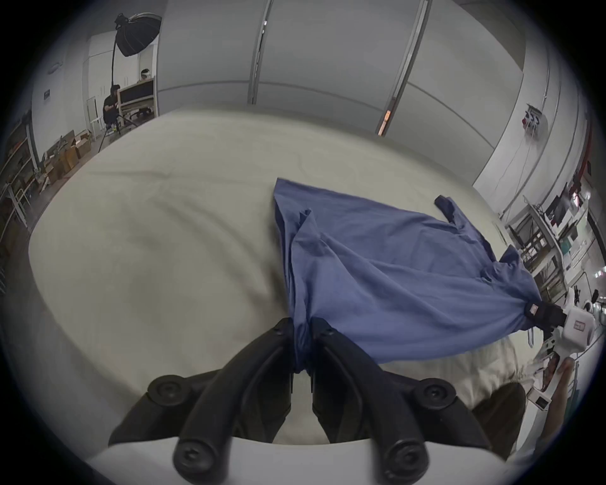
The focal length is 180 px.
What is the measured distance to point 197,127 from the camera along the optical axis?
17.59 inches

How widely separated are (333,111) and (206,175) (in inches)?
48.86

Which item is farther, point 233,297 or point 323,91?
point 323,91

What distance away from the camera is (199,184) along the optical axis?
0.274 meters

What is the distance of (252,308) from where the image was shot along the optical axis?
0.177 meters

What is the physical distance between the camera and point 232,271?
19.7cm

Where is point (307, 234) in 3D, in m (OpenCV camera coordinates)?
(0.005, -0.010, 0.196)

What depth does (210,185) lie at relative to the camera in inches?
10.90

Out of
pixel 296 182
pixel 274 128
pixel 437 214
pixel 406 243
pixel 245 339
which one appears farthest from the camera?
pixel 274 128

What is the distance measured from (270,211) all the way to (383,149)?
61.0 cm

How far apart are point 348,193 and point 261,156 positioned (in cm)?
20.7

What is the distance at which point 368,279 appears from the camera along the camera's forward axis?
18.4 centimetres

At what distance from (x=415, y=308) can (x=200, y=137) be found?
602mm

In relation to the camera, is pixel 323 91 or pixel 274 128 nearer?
pixel 274 128

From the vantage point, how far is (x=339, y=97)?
1.000m

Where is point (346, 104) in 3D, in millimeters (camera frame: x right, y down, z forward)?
(317, -1022, 1036)

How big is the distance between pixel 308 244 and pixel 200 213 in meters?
0.171

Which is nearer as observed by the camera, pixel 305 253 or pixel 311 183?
pixel 305 253

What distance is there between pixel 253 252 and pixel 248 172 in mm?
184

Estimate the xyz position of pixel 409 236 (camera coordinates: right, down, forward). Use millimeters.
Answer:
(172, -11, 259)

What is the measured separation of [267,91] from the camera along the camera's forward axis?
0.996 metres

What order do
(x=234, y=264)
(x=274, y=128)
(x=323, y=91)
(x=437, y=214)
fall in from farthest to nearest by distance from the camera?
1. (x=323, y=91)
2. (x=274, y=128)
3. (x=437, y=214)
4. (x=234, y=264)

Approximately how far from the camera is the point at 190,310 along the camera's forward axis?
15.9 cm
